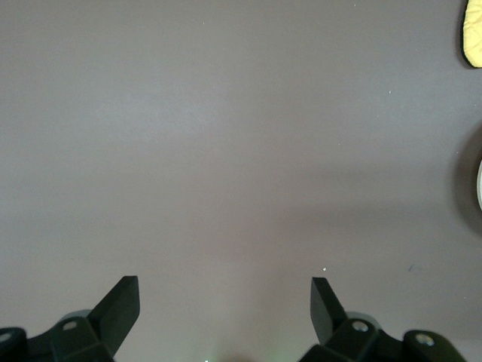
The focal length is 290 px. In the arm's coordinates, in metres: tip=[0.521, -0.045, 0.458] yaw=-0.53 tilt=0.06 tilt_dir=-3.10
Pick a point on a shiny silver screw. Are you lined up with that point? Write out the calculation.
Shiny silver screw: pixel (422, 338)
Where the gripper would land: (250, 186)
Gap right in the picture ≈ 0.072 m
Gap up in the picture ≈ 0.019 m (measured in the arm's xy plane; from this camera angle, the point appears below the landing spot)
Picture right, in the arm's axes = (cos(yaw), sin(yaw)) = (cos(-0.53), sin(-0.53)) = (0.863, -0.506)
Picture up, in the arm's axes = (-sin(yaw), cos(yaw)) = (0.506, 0.863)
Move = gap right · picture right + gap up · picture up = 0.072 · (0.863, -0.506) + 0.019 · (0.506, 0.863) = (0.072, -0.020) m
New position = tip + move = (0.521, -0.045) + (0.072, -0.020) = (0.593, -0.065) m
Length of the move = √(0.072² + (-0.020)²) = 0.075 m
Lined up (within 0.02 m)? 0.075 ≥ 0.02, so no
